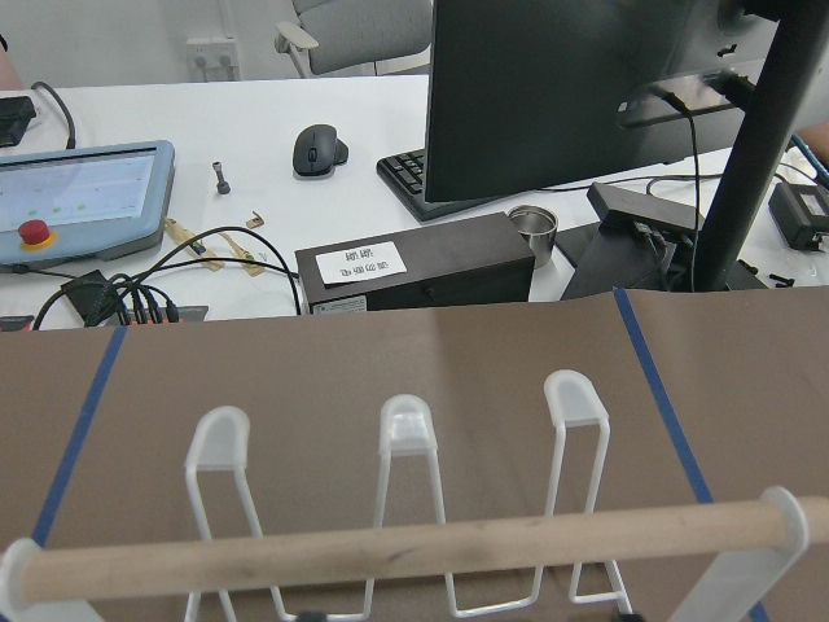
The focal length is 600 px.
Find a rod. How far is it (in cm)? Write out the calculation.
Position in the image: (131, 570)
Edge pixels: (21, 579), (784, 524)
Size in pixels = sqrt((784 - 21)^2 + (579 - 524)^2) = 765 px
True size ≈ 21.3 cm
Depth = focal length * true size / size in pixels = 600 * 21.3 / 765 = 16.7 cm
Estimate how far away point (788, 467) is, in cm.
38.3
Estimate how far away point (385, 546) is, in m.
0.17
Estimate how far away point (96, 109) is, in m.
0.96
